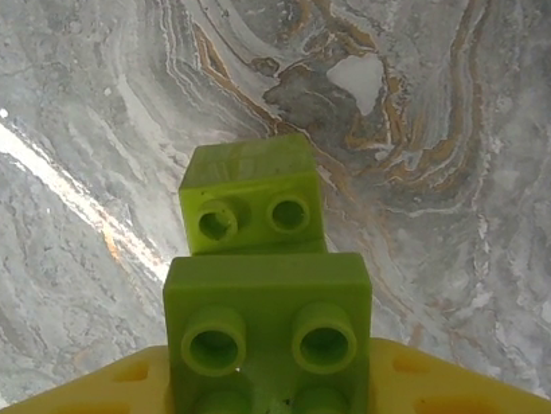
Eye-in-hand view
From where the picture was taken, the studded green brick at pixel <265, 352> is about 0.080 metres away.
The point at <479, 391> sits 0.072 metres from the camera.
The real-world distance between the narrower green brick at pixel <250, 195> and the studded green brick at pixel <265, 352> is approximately 0.033 metres.
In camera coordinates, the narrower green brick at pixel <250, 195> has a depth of 0.103 metres.
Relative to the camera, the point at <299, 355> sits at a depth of 0.076 metres.
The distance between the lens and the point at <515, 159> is 0.197 metres.
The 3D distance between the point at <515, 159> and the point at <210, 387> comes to 0.159 metres.
